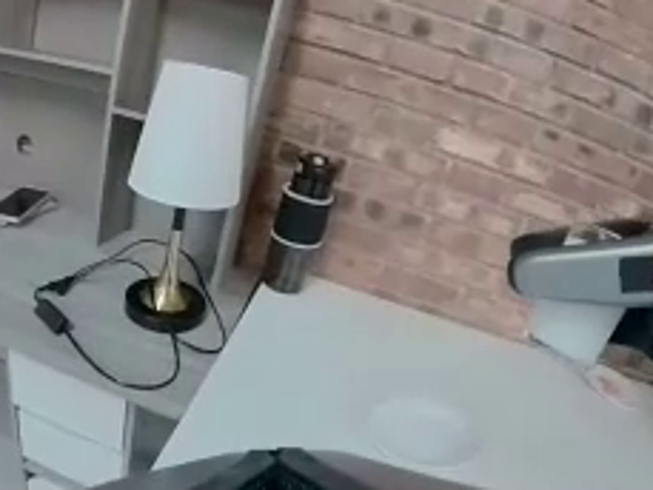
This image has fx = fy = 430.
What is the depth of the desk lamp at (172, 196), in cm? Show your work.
Real size ≈ 12.3 cm
Edges: (132, 186), (224, 209)
Size in pixels = √((224 - 132)² + (209 - 186)²) = 95 px
Distance from the camera = focal length · real size / size in pixels = 430 · 12.3 / 95 = 55.7 cm
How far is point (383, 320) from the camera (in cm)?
80.6
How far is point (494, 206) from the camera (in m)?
0.775
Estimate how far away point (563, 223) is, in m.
0.755
